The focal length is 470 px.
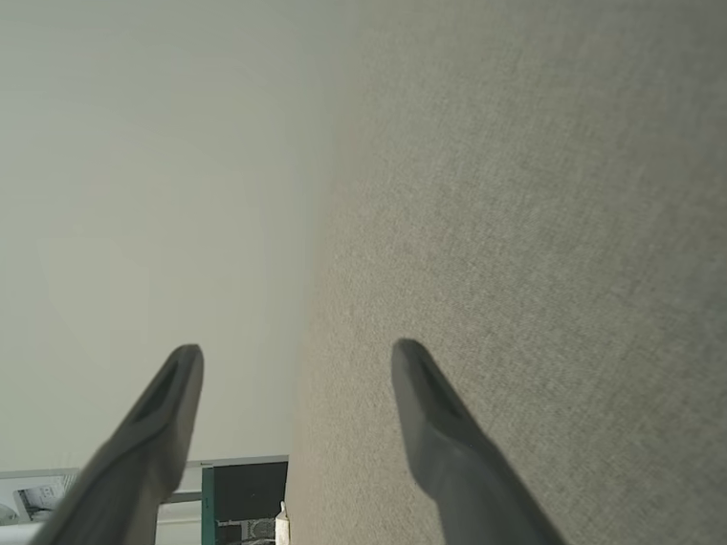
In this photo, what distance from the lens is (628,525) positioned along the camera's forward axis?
13.6 cm

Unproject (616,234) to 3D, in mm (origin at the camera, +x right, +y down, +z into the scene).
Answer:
(69, -10, 142)

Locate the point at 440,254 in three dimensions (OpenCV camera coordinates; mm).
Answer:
(34, -8, 222)

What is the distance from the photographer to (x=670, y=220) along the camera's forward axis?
128 millimetres

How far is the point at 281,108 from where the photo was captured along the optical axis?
0.73m

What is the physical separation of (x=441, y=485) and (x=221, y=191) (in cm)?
73.6

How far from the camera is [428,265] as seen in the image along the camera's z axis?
232 millimetres

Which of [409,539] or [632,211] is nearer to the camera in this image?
[632,211]

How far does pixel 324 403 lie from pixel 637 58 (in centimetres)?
32.4

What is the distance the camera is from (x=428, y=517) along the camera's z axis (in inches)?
9.13

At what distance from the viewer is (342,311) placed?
35.0 cm

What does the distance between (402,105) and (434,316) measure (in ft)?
0.38

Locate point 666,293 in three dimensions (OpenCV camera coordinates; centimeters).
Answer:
(7.5, 0.6, 12.9)

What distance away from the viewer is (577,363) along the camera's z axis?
0.15 m

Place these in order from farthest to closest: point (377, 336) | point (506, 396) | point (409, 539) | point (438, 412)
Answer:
point (377, 336), point (409, 539), point (506, 396), point (438, 412)

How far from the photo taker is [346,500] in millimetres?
334

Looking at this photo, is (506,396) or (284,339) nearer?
(506,396)

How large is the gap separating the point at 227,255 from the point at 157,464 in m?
0.76

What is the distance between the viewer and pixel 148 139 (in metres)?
0.69

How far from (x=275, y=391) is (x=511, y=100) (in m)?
0.89

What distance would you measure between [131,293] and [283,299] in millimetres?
274

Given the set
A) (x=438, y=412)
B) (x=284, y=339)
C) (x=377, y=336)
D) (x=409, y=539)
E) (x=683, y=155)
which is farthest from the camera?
(x=284, y=339)

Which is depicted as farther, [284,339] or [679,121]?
[284,339]
